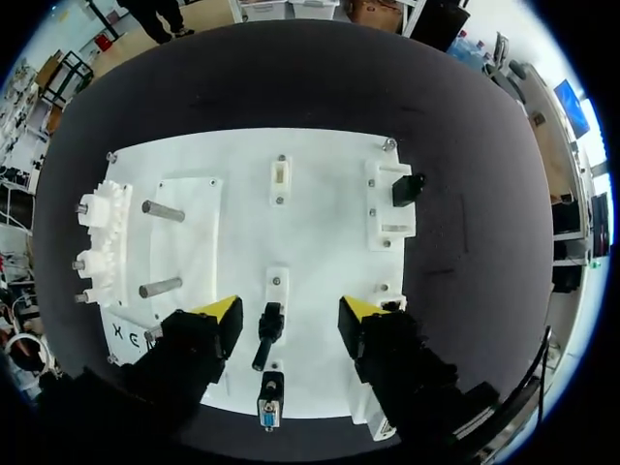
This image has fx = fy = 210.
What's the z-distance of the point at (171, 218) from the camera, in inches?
4.8 in
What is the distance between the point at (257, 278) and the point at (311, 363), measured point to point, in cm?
8.0 cm
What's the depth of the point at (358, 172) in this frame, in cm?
14.5 cm
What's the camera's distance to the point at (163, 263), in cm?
13.4 cm
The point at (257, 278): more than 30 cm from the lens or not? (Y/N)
N
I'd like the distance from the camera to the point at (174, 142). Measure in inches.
5.9 in
